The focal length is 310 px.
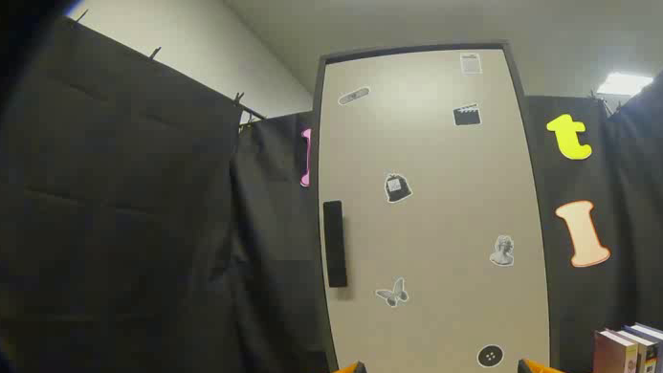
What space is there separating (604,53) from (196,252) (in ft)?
11.403

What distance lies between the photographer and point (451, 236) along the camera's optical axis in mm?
426

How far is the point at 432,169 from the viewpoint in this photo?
0.463 m

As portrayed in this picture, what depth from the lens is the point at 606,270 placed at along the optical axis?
84.1 cm

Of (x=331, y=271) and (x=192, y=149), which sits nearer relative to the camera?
(x=331, y=271)

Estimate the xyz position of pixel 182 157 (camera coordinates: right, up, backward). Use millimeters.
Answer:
(-756, 189, -1423)

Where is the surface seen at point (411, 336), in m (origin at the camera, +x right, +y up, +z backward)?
(0.107, -0.254, -0.405)

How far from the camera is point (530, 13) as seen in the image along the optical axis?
1.762 meters

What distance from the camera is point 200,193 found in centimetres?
146.0

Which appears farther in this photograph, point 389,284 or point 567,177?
point 567,177

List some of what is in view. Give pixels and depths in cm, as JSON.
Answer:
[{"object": "butterfly", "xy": [392, 293], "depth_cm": 43.2}, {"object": "dark vertical handle", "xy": [335, 244], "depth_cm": 47.1}]

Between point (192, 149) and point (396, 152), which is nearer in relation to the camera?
point (396, 152)

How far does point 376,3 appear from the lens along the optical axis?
2102 mm

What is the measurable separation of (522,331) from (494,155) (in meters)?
0.321

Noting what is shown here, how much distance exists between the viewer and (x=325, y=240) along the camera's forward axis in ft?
1.564

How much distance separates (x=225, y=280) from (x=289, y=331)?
0.391 metres

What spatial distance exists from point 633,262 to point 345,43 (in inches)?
113.35

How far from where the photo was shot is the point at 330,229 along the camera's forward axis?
1.572ft
